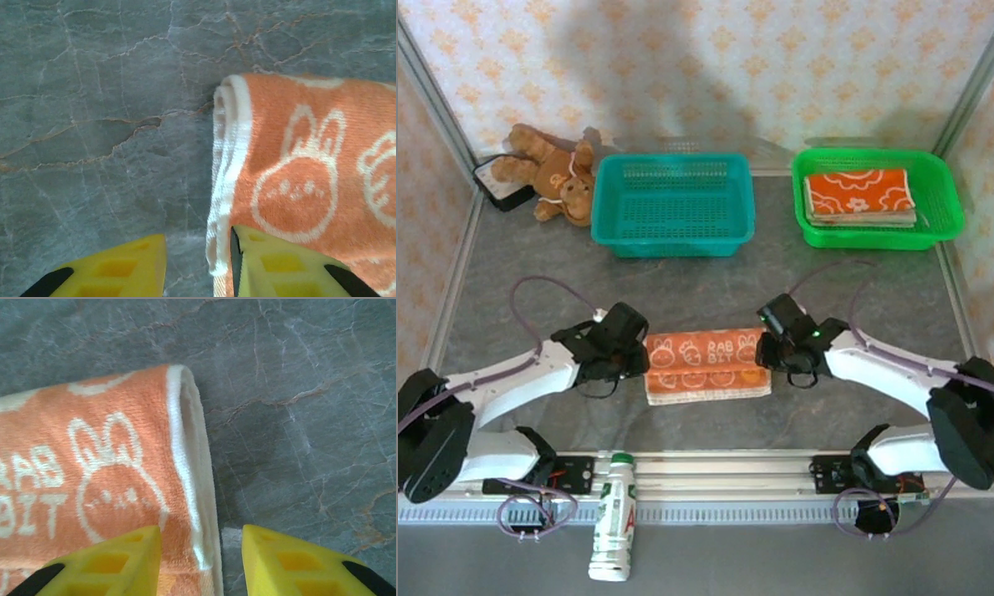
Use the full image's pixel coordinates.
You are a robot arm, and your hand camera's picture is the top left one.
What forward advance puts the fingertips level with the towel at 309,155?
0.031 m

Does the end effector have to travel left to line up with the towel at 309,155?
no

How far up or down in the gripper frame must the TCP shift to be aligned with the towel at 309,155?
up 0.021 m

